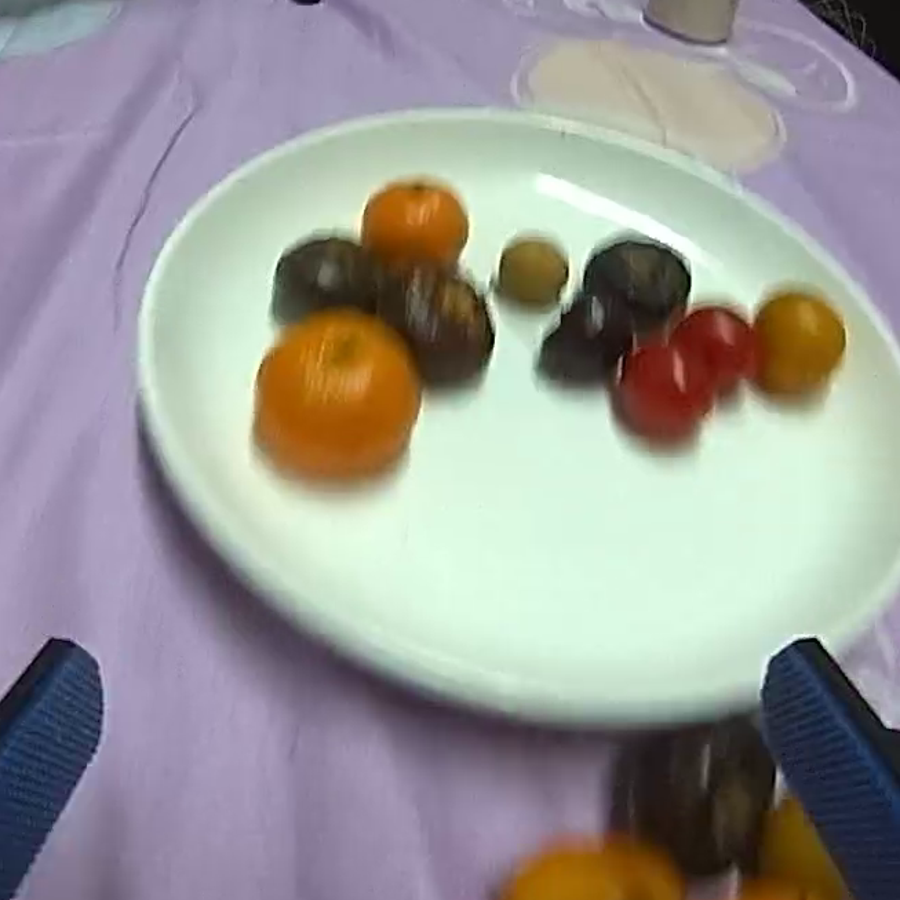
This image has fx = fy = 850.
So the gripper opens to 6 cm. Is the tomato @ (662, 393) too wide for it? no
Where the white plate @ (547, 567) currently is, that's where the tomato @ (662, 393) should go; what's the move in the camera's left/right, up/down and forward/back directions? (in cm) left 4; down 5; back 2
